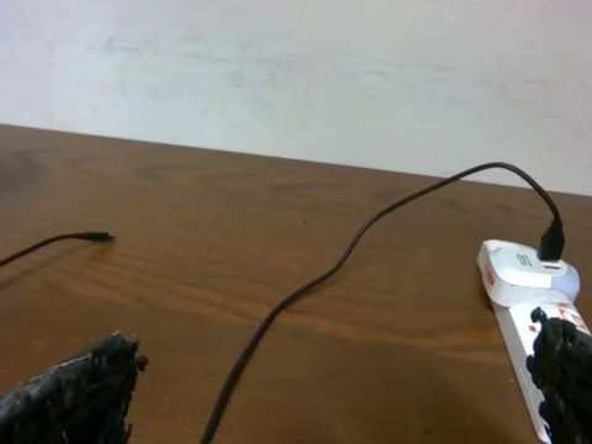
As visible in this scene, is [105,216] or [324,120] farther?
[324,120]

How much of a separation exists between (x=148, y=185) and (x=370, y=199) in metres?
0.291

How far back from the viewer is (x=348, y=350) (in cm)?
30.7

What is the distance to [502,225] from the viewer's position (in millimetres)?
471

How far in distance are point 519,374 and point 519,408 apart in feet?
0.088

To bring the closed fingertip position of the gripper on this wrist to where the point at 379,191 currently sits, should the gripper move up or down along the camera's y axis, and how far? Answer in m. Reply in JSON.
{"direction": "up", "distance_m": 0.075}

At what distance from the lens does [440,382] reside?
281 mm

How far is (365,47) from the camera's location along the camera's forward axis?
1.739 feet

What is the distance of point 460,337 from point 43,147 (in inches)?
25.27

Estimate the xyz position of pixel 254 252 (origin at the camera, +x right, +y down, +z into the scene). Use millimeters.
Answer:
(-41, 31, 415)

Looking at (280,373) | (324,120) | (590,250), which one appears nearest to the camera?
(280,373)

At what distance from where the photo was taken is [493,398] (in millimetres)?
270

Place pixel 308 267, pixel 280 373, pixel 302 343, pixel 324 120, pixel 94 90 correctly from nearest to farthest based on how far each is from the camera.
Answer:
pixel 280 373
pixel 302 343
pixel 308 267
pixel 324 120
pixel 94 90

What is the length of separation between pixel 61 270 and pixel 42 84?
0.419m

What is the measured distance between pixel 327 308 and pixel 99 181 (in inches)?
14.39

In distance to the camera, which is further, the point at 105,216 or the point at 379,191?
the point at 379,191

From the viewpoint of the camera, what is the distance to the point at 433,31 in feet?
1.649

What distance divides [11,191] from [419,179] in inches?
21.11

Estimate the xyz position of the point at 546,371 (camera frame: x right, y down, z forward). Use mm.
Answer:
(56, 34, 85)

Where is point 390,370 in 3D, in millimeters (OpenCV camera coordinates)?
(70, 110, 291)

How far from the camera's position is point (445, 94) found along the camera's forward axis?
1.764ft

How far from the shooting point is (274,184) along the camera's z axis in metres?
0.547

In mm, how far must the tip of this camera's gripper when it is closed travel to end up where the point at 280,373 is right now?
210

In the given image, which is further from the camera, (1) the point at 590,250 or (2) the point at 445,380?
(1) the point at 590,250

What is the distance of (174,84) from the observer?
610 millimetres

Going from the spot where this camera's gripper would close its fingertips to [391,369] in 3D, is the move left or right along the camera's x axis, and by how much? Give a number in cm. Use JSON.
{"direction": "right", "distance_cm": 6.5}

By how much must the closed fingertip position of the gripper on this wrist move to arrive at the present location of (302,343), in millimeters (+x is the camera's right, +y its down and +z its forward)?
(0, 60, 218)
